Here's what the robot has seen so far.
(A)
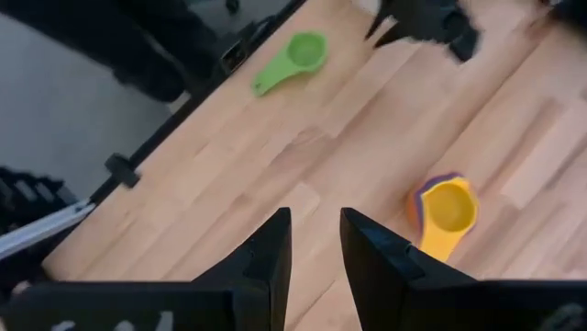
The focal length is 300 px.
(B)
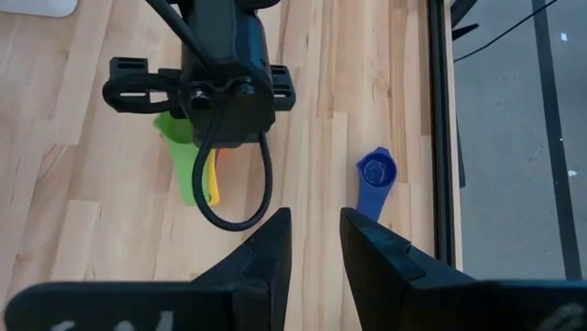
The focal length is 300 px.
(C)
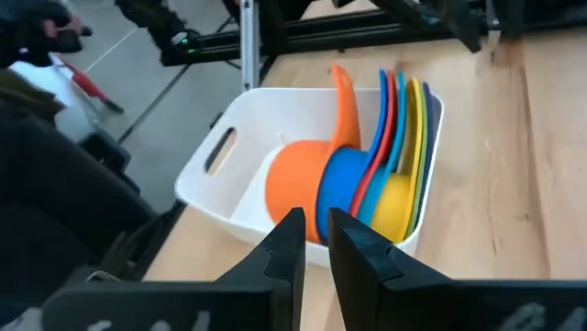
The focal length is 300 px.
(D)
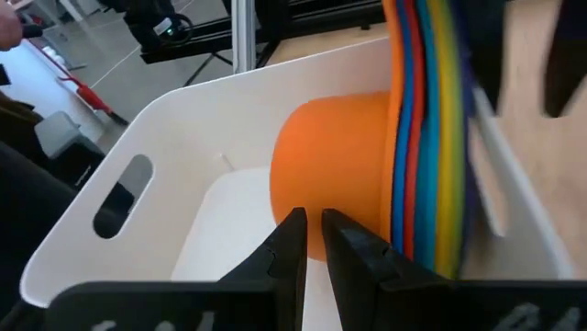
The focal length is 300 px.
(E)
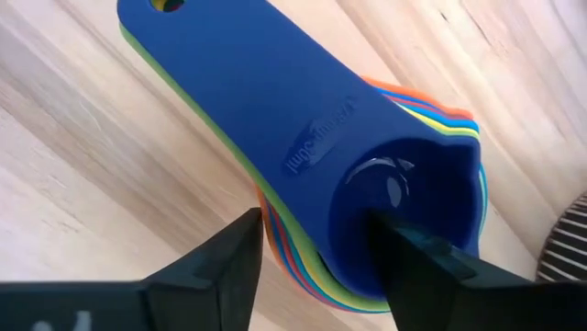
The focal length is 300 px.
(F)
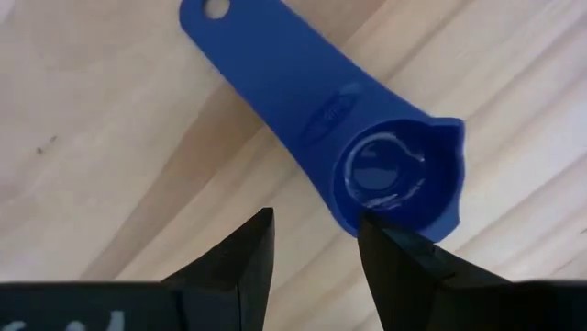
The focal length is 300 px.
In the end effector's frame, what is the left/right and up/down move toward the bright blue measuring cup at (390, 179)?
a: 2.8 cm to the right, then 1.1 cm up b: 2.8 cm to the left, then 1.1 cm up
a
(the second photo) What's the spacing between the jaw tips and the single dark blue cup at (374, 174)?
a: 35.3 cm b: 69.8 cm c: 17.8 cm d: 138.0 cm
a
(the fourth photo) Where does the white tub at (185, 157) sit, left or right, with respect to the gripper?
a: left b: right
a
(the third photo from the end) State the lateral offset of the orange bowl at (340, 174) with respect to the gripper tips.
0.8 cm to the right
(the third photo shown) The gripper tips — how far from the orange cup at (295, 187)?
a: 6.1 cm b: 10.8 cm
b
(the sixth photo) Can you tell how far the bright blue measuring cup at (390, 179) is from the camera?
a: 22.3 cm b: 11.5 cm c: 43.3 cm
b
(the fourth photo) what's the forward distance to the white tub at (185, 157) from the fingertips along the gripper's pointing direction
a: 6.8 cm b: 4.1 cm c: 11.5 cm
c
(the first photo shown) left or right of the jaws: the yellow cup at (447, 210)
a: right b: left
a
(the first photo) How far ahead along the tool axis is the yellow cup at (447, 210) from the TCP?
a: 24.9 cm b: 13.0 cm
a
